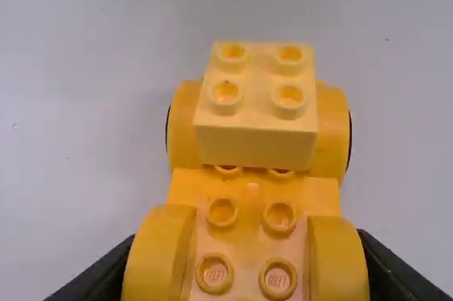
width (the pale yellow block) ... 0.03 m.
